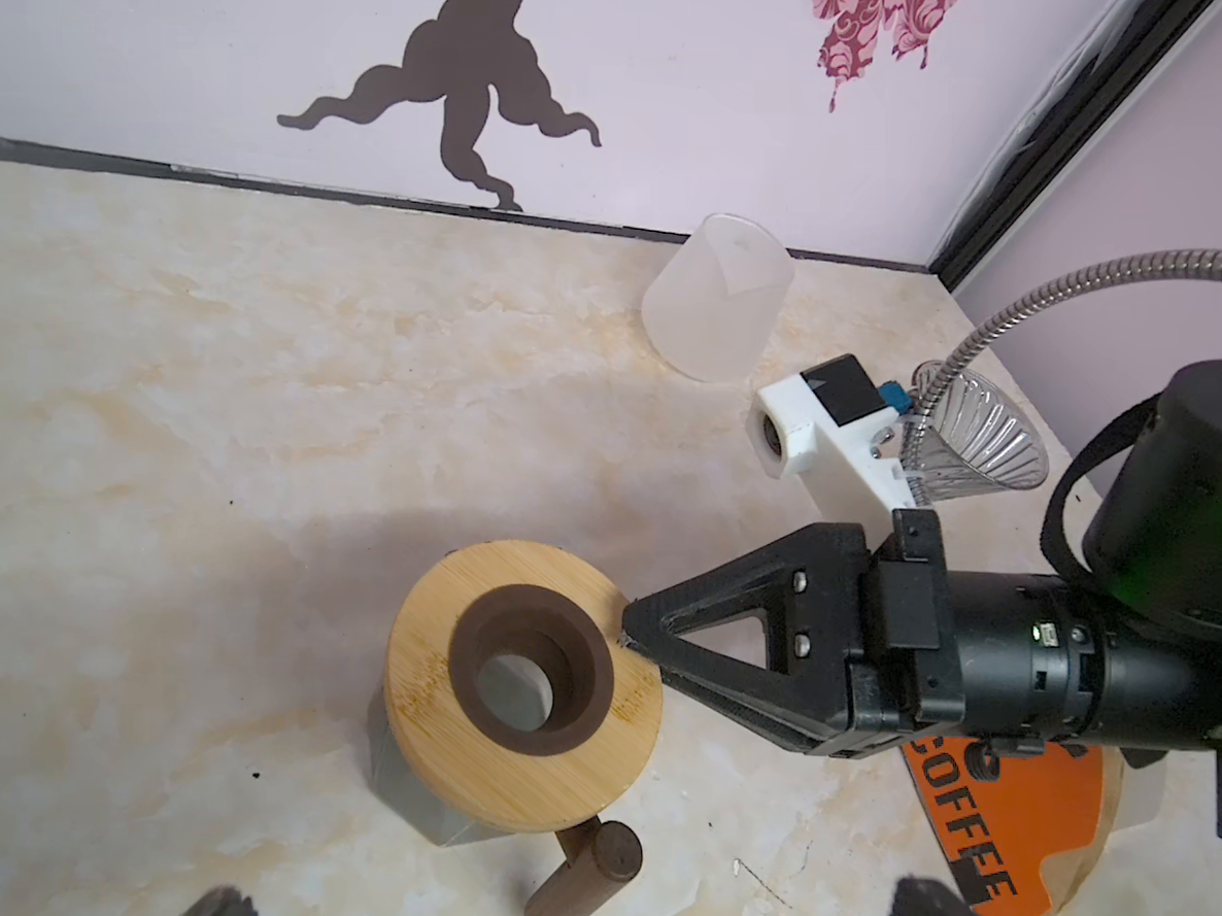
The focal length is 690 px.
Prompt: In pixel coordinates with the origin at the top-left and y increasing downward, which has the smaller y value: the brown handle or the frosted cup?
Options: the frosted cup | the brown handle
Response: the frosted cup

Prompt: If the camera faces along -z, as in OpenGL, which would have the larger z coordinate, the brown handle or the frosted cup?
Options: the brown handle | the frosted cup
Response: the brown handle

Prompt: With image rows numbered from the top starting at zero, is the row number of the frosted cup larger than that of the brown handle?
Options: yes | no
Response: no

Prompt: If a radar at the camera scanned the scene, which of the frosted cup or the brown handle would give the shorter echo delay?
Options: the brown handle | the frosted cup
Response: the brown handle

